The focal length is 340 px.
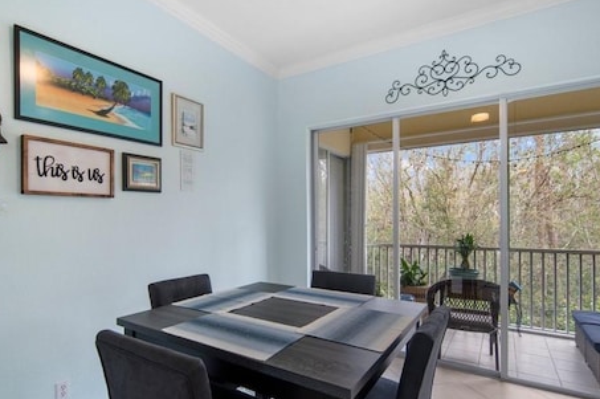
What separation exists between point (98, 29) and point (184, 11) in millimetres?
775

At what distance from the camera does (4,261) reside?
1488 mm

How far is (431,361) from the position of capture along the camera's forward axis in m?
1.16

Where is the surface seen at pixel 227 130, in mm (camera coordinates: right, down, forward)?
(-678, -615, 3052)

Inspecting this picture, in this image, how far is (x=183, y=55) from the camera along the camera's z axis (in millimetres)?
2612

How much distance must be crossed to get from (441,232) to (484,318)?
0.76 meters

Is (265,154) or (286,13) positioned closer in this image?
(286,13)

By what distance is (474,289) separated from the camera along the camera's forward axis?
298 cm

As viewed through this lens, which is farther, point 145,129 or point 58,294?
point 145,129

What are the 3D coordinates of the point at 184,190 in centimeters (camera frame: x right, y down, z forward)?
(-91, -7, 256)

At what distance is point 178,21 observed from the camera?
2561 millimetres

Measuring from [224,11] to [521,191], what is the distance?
2.68 metres

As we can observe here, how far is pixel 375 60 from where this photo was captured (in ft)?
10.7

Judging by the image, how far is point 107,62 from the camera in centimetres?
201

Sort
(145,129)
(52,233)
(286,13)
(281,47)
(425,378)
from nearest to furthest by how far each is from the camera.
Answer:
(425,378)
(52,233)
(145,129)
(286,13)
(281,47)

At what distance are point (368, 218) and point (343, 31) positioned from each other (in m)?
1.68

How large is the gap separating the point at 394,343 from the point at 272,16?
8.32 feet

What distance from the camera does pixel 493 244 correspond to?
2903 millimetres

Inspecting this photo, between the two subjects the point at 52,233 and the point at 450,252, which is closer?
the point at 52,233

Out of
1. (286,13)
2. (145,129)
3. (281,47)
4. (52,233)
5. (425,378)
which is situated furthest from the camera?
(281,47)

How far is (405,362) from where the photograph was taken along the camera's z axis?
43.4 inches

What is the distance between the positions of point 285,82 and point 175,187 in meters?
1.88

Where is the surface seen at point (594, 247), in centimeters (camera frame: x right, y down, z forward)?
(210, 36, 272)
